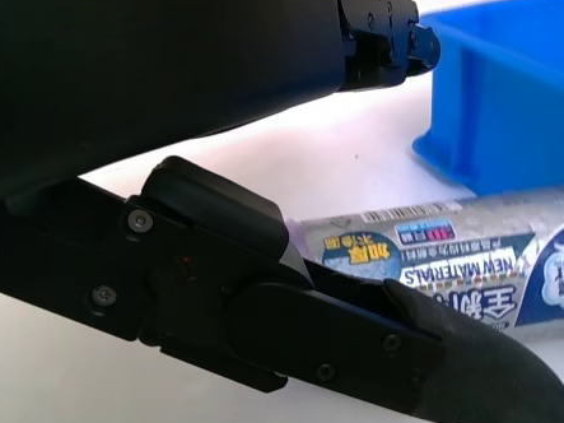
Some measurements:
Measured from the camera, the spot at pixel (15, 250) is 0.07 m away.
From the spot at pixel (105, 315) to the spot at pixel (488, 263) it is 0.10 m.
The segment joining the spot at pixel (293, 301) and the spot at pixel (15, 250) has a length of 0.04 m.
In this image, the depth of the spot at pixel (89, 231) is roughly 0.08 m.
